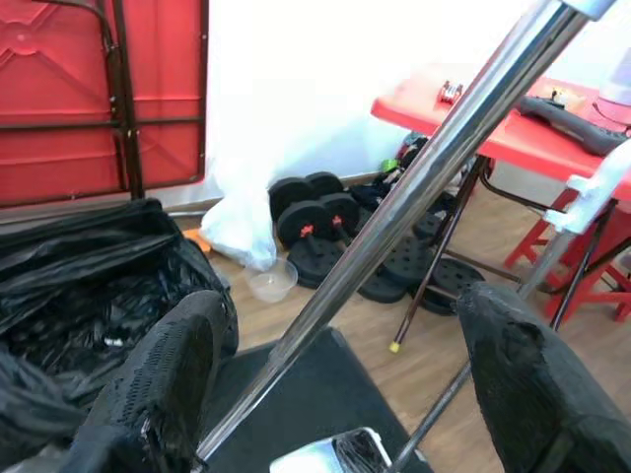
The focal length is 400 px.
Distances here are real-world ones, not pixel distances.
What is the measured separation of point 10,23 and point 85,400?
0.805 m

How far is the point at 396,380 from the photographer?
1.086 metres

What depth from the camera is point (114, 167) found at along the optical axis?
1.141 m

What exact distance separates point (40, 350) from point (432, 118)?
920 mm

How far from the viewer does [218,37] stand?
1.139m

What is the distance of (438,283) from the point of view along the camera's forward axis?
4.273 ft

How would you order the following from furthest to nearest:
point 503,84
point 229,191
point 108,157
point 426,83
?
point 229,191
point 108,157
point 426,83
point 503,84

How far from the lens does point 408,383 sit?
1.085 m

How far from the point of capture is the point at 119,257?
0.886 m

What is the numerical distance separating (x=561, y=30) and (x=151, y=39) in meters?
1.117

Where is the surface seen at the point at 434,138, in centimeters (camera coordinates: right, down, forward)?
(5.1, -4.3, 17.7)

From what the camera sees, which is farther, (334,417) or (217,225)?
(217,225)

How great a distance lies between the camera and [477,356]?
0.289ft

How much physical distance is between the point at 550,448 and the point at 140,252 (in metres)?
0.956

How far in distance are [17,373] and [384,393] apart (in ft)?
2.617

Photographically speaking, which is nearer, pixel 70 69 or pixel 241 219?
pixel 70 69

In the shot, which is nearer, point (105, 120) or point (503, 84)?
point (503, 84)

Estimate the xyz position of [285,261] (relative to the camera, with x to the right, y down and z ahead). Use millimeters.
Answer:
(-112, 87, 1322)

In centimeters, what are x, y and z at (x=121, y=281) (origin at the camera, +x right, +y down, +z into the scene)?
(-49.1, 11.5, 98.6)

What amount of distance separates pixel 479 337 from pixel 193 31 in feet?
3.926

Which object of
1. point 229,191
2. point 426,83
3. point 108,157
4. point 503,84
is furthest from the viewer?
point 229,191

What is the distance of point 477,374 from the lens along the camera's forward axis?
0.088 m

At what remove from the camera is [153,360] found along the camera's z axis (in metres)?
0.070
